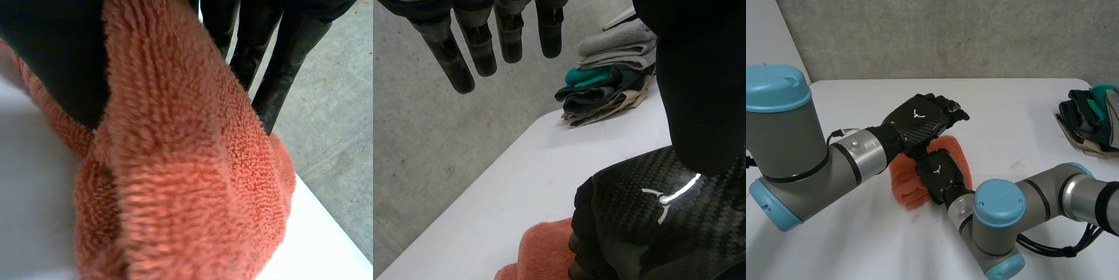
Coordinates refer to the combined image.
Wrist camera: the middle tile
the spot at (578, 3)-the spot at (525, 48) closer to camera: The spot at (525, 48)
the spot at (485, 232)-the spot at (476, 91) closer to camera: The spot at (485, 232)
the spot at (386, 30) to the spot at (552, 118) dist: 0.536 metres
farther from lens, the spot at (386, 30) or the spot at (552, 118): The spot at (552, 118)
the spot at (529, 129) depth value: 0.913 metres
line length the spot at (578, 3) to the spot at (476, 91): 0.999 metres
